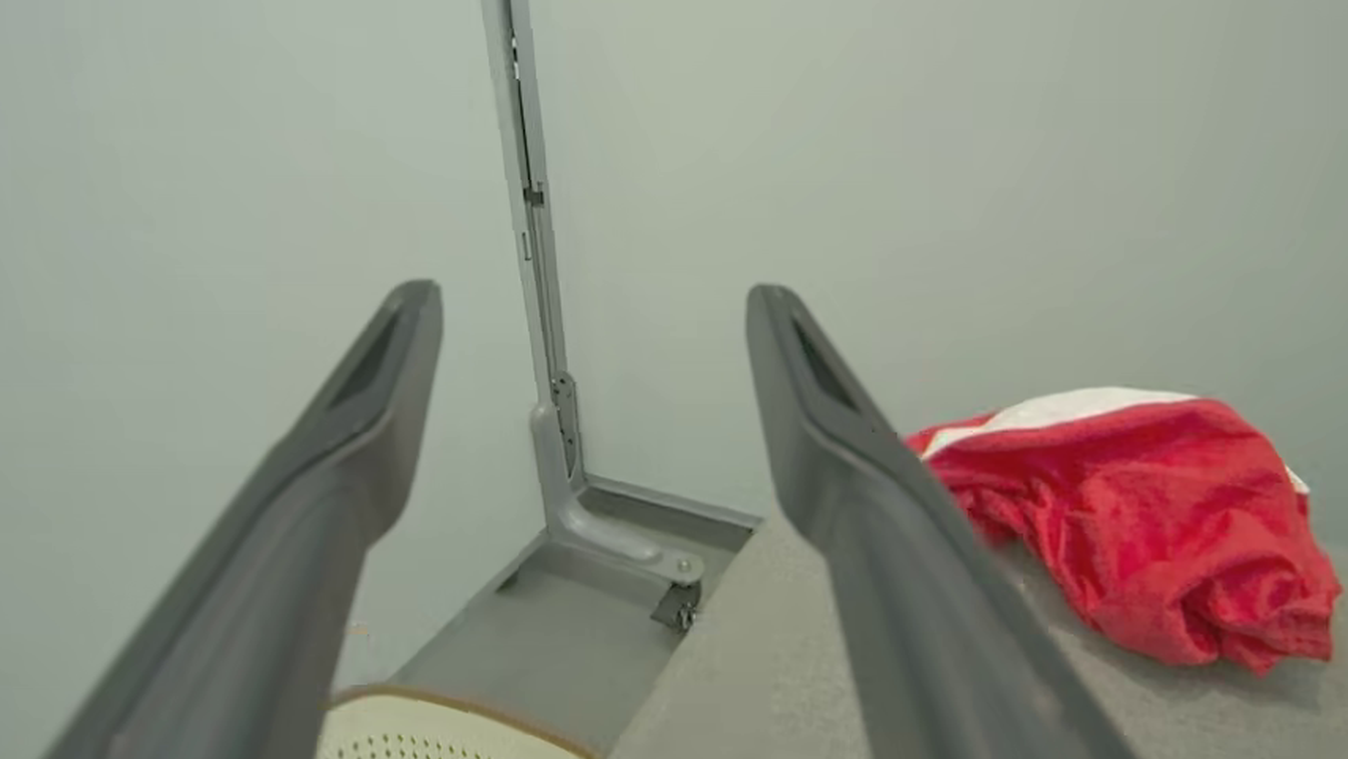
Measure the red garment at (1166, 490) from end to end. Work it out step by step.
Real span ≈ 12.9 cm
Edge pixels: (1070, 605), (1234, 411)
Span in pixels = sqrt((1234 - 1070)^2 + (605 - 411)^2) = 254 px
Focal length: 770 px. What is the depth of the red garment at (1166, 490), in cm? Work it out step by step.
Depth = focal length * real span / span in pixels = 770 * 12.9 / 254 = 39.1 cm
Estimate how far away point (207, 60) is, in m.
0.591
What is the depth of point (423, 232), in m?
0.790
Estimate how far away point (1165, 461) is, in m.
0.386
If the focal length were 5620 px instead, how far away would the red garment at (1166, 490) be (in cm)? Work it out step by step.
Depth = focal length * real span / span in pixels = 5620 * 12.9 / 254 = 285.4 cm
